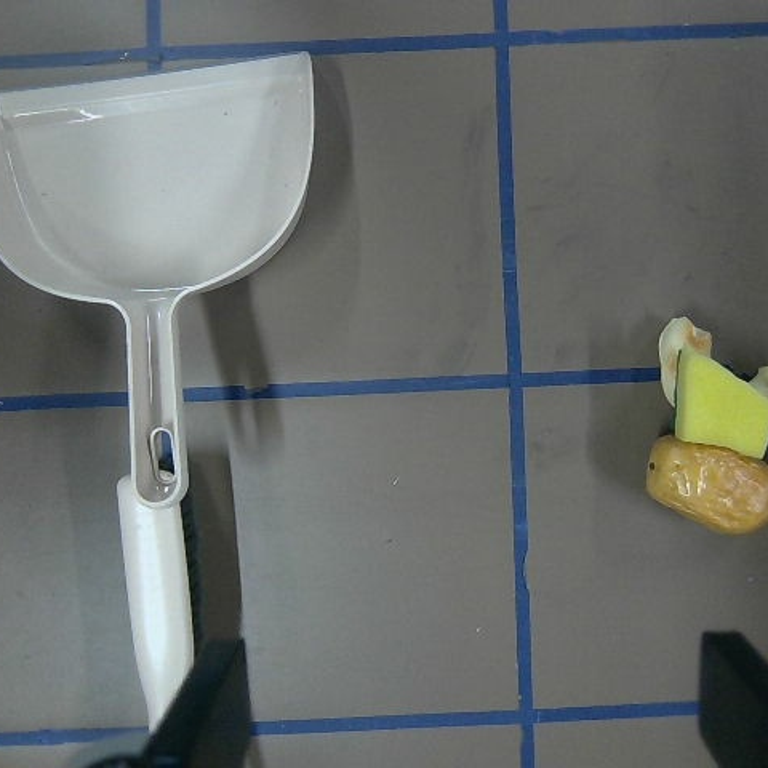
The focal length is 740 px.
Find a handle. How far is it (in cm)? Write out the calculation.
Location: (151, 532)
Edges: (128, 604), (189, 598)
Apparent size = √((189 - 128)² + (604 - 598)²) = 61 px
True size ≈ 4.0 cm
Distance = focal length · true size / apparent size = 740 · 4.0 / 61 = 48.5 cm
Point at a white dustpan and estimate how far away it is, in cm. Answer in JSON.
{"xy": [133, 192], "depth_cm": 51.4}
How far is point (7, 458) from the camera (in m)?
0.520
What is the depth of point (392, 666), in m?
0.525
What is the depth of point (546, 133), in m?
0.517
